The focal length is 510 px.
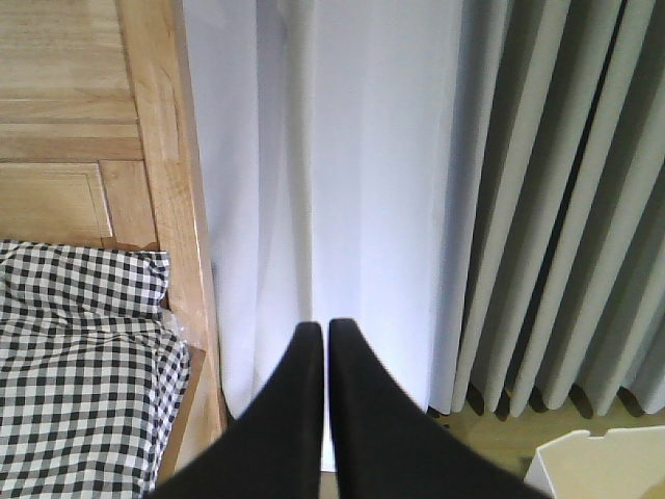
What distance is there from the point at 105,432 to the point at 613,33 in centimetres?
93.2

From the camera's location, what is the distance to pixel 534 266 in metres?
1.043

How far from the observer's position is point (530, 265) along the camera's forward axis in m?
1.042

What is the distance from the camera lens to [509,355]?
1.161 metres

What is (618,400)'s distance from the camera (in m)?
1.317

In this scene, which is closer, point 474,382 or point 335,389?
point 335,389

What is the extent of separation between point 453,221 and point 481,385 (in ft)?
1.601

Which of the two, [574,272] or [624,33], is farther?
[574,272]

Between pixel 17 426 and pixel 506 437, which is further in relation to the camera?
pixel 506 437

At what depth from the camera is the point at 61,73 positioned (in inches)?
26.27

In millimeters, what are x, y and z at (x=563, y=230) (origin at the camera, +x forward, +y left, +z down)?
(992, -463, 6)

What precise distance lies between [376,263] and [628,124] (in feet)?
1.739

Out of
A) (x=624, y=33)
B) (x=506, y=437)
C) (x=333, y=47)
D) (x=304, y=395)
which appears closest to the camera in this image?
(x=304, y=395)

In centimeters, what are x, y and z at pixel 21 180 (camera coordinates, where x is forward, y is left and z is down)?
(73.5, 42.5, -6.6)

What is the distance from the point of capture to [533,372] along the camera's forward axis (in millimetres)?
1170

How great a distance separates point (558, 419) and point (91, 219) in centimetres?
114.9

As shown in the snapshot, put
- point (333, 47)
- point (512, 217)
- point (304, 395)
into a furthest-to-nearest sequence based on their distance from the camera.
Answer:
1. point (512, 217)
2. point (333, 47)
3. point (304, 395)

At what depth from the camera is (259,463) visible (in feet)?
0.217

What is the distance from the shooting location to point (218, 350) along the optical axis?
93.6cm

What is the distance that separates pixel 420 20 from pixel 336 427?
745 mm

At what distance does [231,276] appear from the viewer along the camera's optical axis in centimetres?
90.4

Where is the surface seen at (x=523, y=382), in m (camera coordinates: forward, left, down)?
(1.184, -0.460, 0.353)

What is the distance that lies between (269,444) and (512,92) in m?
0.921
